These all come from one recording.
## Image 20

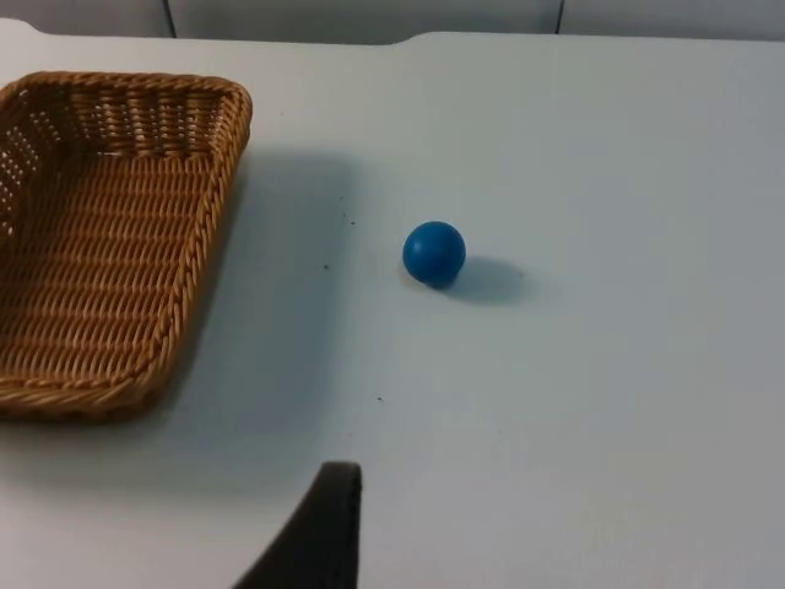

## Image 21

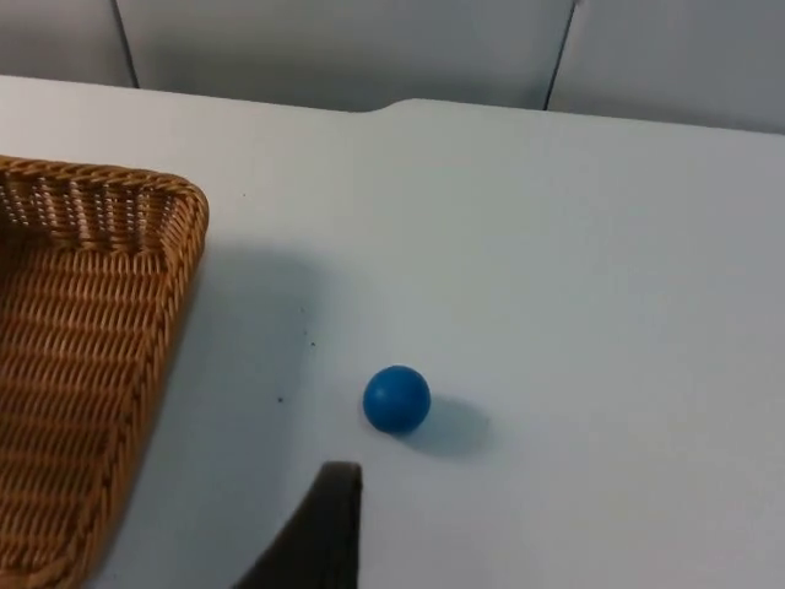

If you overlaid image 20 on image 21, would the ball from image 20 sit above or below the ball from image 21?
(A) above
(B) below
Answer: A
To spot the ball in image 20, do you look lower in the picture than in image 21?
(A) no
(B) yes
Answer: A
